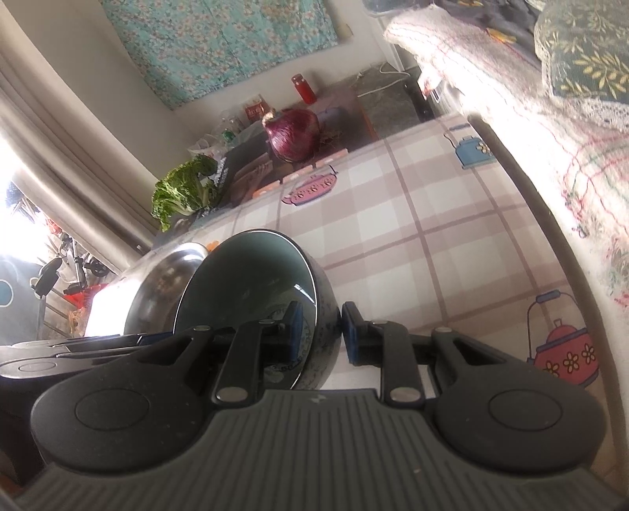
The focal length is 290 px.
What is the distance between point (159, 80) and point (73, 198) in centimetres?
97.7

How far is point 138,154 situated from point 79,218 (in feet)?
1.692

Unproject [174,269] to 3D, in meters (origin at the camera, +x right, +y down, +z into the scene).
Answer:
(-0.176, 0.036, 0.329)

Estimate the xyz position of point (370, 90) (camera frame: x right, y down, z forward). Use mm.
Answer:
(281, -809, 1430)

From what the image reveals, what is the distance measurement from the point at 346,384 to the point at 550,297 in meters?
0.157

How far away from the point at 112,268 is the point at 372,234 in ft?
5.860

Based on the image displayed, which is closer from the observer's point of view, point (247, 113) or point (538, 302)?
point (538, 302)

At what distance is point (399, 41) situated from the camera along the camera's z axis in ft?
1.413

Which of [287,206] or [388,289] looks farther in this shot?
[287,206]

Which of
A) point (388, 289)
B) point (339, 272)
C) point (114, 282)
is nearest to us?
point (388, 289)

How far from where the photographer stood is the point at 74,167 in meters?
1.165

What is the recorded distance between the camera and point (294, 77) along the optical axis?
1617mm

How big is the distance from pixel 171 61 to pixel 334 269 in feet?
6.398

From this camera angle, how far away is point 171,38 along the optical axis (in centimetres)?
135.8

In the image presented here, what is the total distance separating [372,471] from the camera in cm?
3.6

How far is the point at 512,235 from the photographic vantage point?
0.631 feet

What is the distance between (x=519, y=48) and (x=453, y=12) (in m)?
0.194

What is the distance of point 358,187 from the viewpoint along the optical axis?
12.05 inches

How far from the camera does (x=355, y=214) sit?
28.4 centimetres

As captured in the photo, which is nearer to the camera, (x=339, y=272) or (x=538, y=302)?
(x=538, y=302)

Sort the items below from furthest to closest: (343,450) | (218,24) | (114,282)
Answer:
(218,24) → (114,282) → (343,450)

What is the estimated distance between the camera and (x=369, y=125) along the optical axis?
0.463 meters

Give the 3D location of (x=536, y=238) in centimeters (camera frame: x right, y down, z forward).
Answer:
(16.8, -0.1, 18.1)
